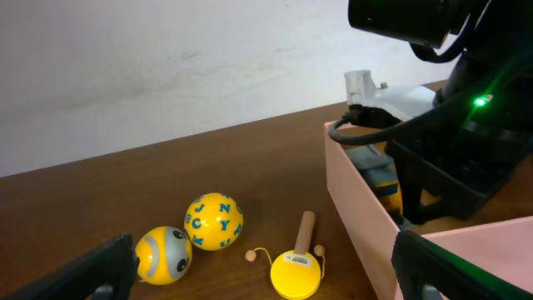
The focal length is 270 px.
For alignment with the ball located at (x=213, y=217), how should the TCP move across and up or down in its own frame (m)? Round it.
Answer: Left 0.06 m; down 0.11 m
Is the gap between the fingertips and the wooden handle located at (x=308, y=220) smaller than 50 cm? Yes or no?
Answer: Yes
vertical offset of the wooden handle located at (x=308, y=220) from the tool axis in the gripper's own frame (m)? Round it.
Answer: Down 0.14 m
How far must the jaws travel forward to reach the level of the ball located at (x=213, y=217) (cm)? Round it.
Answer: 15 cm
